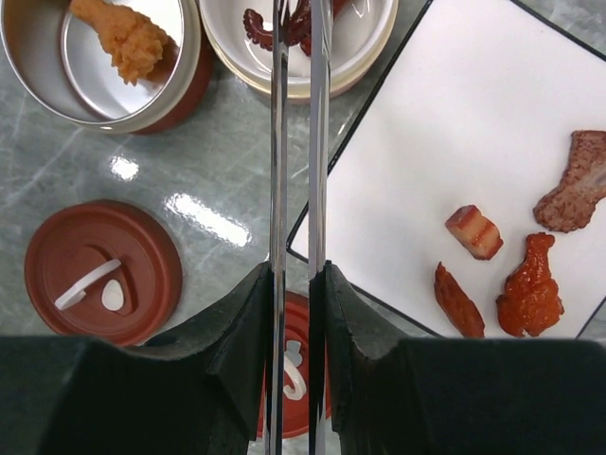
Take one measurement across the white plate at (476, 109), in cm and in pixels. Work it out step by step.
Physical size ≈ 13.7 cm
Opposite edges: (362, 114), (539, 198)
Apparent size = √((539 - 362)² + (198 - 114)²) = 196 px
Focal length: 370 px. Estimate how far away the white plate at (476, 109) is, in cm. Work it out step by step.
Depth = focal length × physical size / apparent size = 370 × 13.7 / 196 = 25.9 cm
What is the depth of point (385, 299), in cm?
26.7
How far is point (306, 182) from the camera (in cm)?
27.4
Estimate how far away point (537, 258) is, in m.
0.25
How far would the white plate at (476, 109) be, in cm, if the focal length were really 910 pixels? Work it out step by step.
Depth = focal length × physical size / apparent size = 910 × 13.7 / 196 = 63.6 cm
